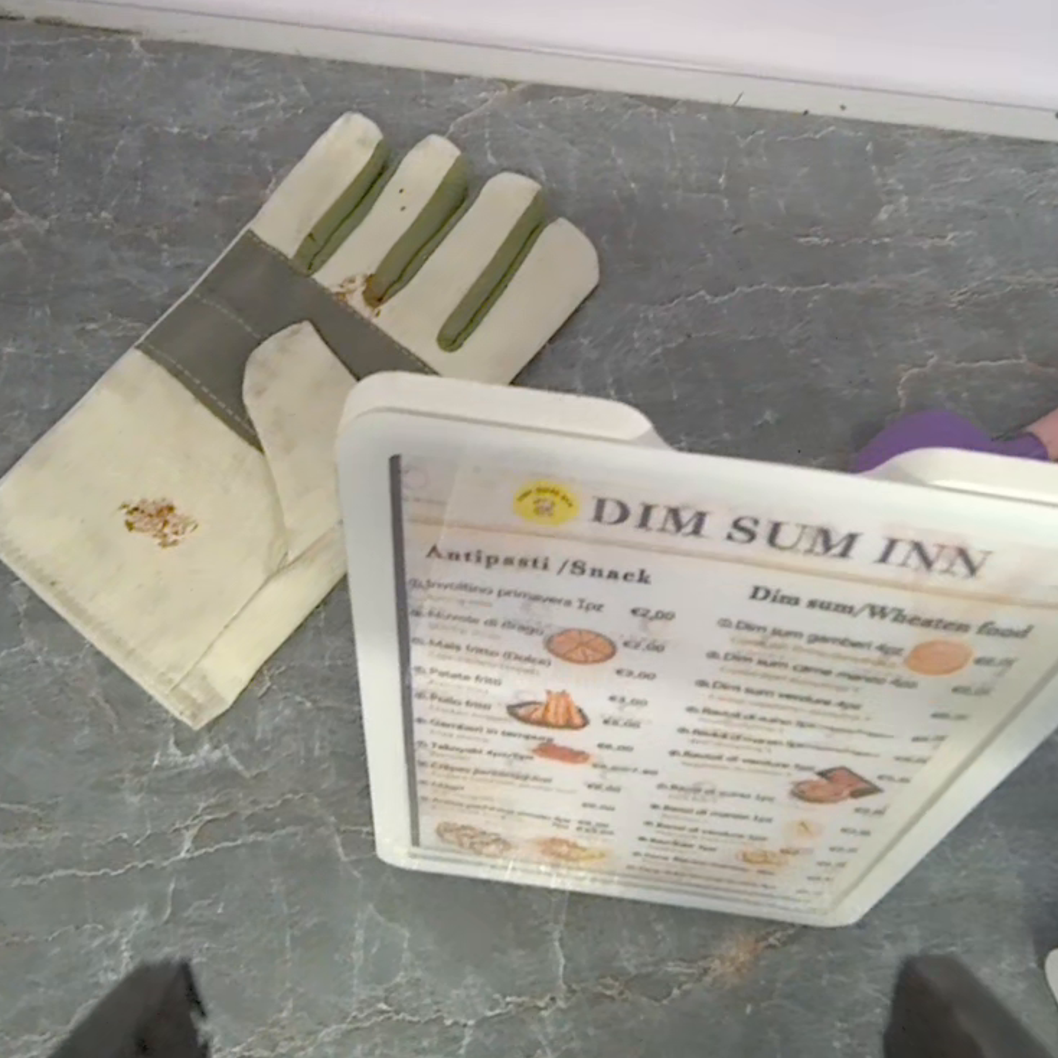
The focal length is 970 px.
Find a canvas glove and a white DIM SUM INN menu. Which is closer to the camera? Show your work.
Canvas glove: pixel (162, 513), depth ~ 38.8 cm
White DIM SUM INN menu: pixel (709, 676), depth ~ 23.3 cm
Depths: 23.3 < 38.8
Closer: white DIM SUM INN menu
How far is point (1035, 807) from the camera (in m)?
0.368
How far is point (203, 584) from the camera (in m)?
0.378
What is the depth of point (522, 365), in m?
0.424
